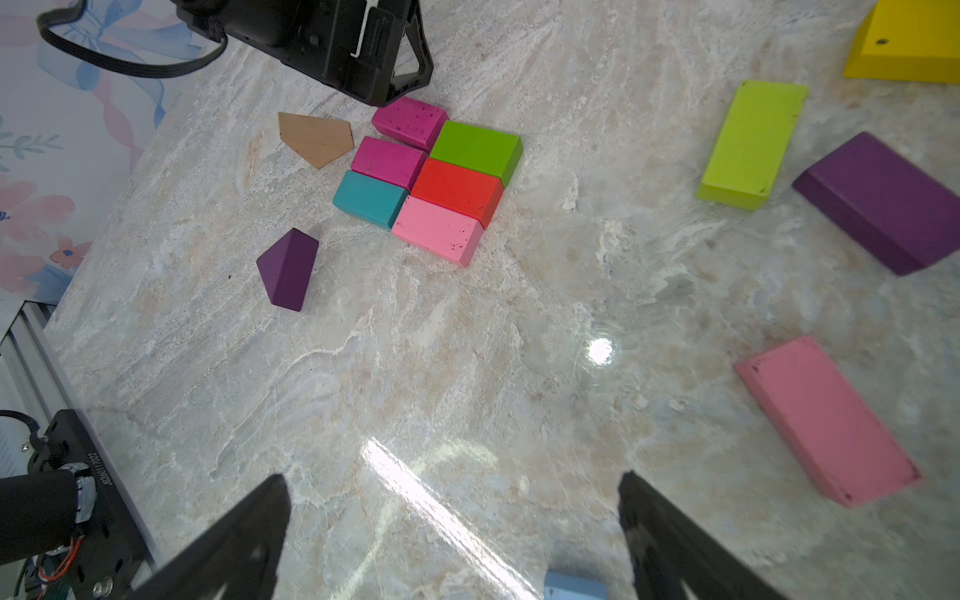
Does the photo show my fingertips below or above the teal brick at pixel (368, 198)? Below
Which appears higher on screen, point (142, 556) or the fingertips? The fingertips
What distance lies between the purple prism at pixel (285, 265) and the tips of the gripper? Roughly 8.8 inches
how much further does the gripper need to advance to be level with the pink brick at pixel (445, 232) Roughly 6.3 inches
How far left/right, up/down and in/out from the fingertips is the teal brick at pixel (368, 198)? 2.8 inches to the left; 1.5 inches up; 7.9 inches forward
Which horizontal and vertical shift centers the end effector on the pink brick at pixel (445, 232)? 0.4 inches to the left; 1.0 inches up
